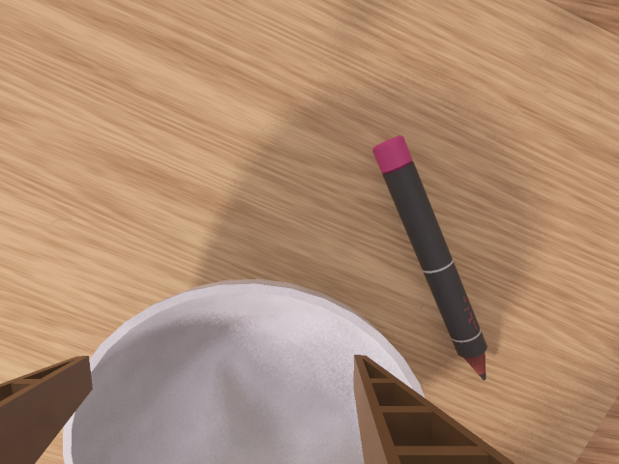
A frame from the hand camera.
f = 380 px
What is the depth value of the marker seen at x=431, y=250?
[A] 93 mm
[B] 161 mm
[C] 278 mm
[D] 482 mm
B
How much distance separates the camera from the spot at x=490, y=280?
[A] 178 mm
[B] 93 mm
A
Give me the range from the camera to the spot at x=442, y=45.
[A] 329 mm
[B] 158 mm
B
Measure the bowl seen at x=230, y=380 to the marker seen at x=431, y=250, straight line.
[A] 112 mm
[B] 70 mm
[C] 44 mm
A
What depth would a depth sensor at the camera report for the bowl seen at x=230, y=380?
[A] 364 mm
[B] 182 mm
[C] 91 mm
B
What's the camera depth reading for the spot at x=172, y=139?
[A] 164 mm
[B] 105 mm
[C] 68 mm
[D] 44 mm
A
Tell me how far it is between the spot at x=442, y=45 and the spot at x=384, y=304.
[A] 226 mm
[B] 116 mm
B
What is the distance between the camera and the spot at x=5, y=109?
[A] 161 mm
[B] 55 mm
[C] 94 mm
A
